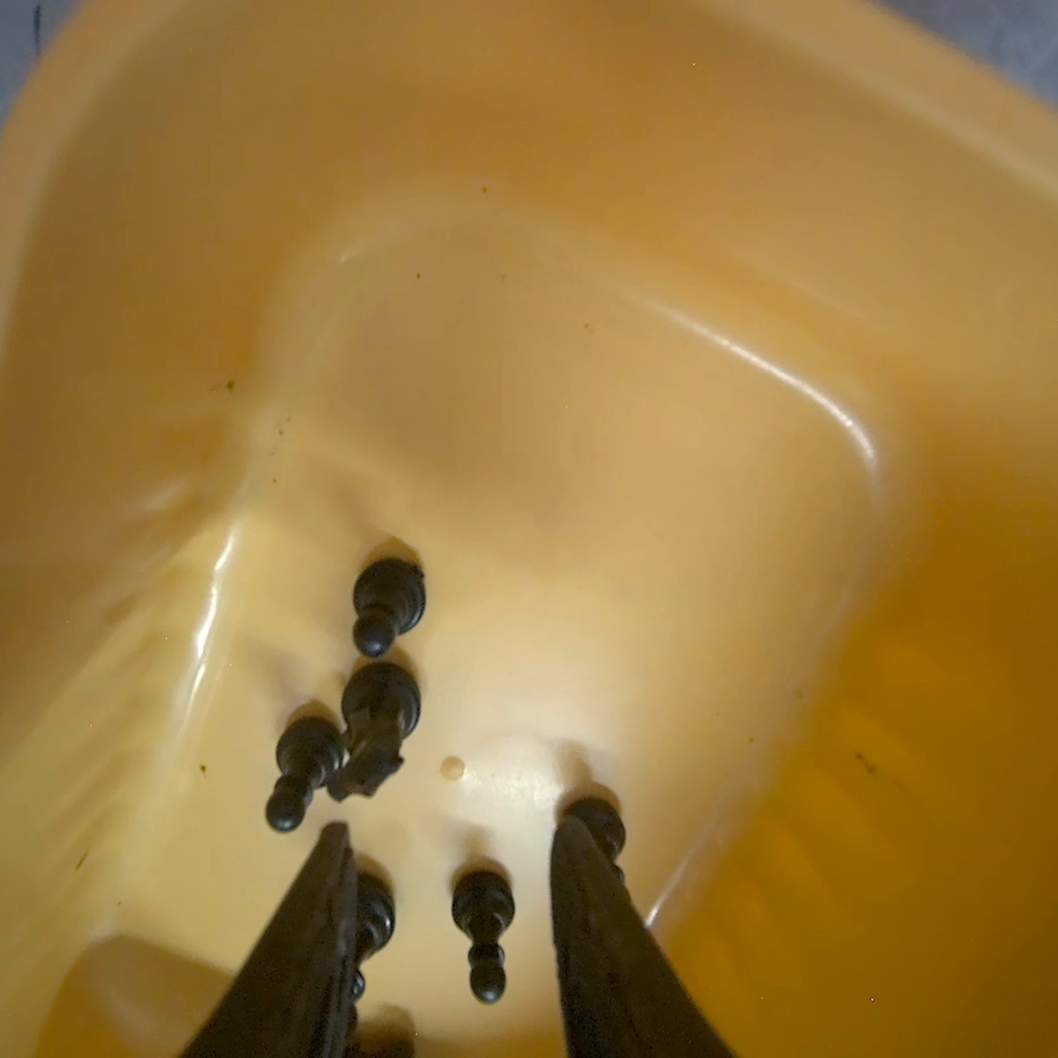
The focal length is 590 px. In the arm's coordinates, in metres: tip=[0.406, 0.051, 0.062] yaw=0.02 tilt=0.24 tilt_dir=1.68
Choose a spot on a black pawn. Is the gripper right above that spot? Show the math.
Black pawn: pixel (481, 915)
Spot straight below the gripper: (454, 703)
Error right in the image: about 0.006 m
Error up in the image: about -0.049 m
Image right, in the arm's axes = (cos(yaw), sin(yaw)) = (cos(0.02), sin(0.02)) = (1.000, 0.020)
Image up, in the arm's axes = (-sin(yaw), cos(yaw)) = (-0.020, 1.000)
Move = error right * image right + error up * image up = 0.006 * (1.000, 0.020) + (-0.049) * (-0.020, 1.000) = (0.007, -0.049) m
New position = tip + move = (0.406, 0.051) + (0.007, -0.049) = (0.413, 0.002) m
Length of the move = sqrt(0.007^2 + (-0.049)^2) = 0.049 m
Lined up (within 0.02 m)? 0.049 >= 0.02, so no
